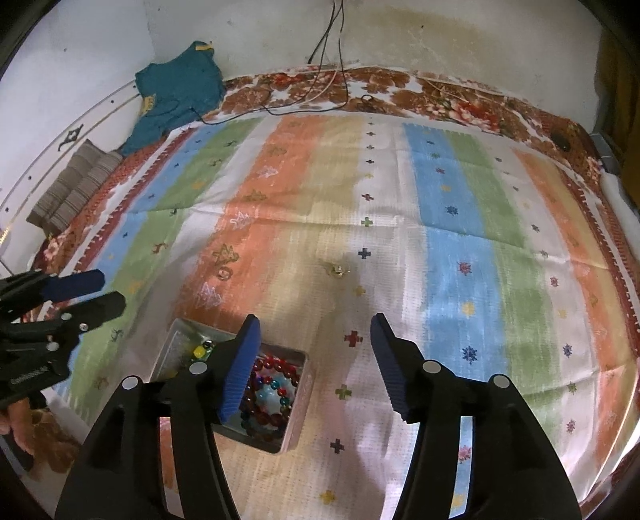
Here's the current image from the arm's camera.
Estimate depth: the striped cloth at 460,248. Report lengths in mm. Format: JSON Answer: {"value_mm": 306}
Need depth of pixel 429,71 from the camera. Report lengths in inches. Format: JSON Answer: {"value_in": 25.6}
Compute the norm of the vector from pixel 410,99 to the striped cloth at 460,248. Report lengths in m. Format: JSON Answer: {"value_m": 0.588}
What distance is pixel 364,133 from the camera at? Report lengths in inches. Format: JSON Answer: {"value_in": 19.9}
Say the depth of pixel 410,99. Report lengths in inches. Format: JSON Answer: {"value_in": 24.3}
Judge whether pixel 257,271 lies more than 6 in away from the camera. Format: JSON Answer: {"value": true}
